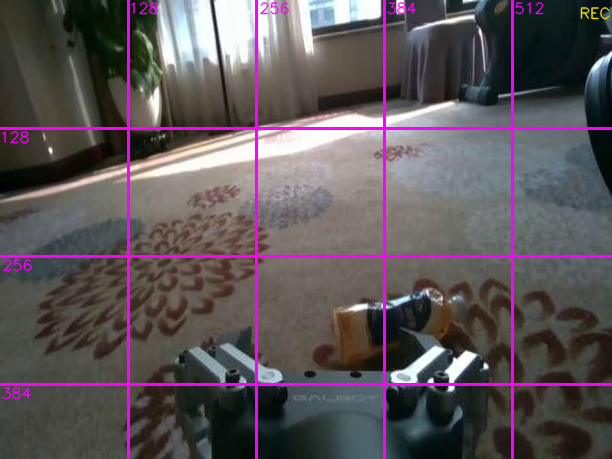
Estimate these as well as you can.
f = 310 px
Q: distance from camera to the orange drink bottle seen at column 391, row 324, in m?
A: Approximately 0.46 m
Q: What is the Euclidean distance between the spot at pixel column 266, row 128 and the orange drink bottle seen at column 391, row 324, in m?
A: Approximately 2.19 m
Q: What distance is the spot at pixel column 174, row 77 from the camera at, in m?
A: Approximately 2.73 m
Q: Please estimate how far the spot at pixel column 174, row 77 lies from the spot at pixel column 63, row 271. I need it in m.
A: Approximately 2.19 m
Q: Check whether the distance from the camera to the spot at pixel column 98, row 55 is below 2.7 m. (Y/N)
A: Y
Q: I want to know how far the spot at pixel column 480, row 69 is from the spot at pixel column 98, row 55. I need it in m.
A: Approximately 2.68 m
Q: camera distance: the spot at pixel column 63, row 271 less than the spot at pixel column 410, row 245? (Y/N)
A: N
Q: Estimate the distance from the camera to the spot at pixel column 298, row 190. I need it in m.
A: Approximately 1.17 m
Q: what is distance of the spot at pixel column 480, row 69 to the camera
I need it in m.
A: Approximately 2.32 m
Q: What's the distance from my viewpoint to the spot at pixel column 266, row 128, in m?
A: Approximately 2.47 m
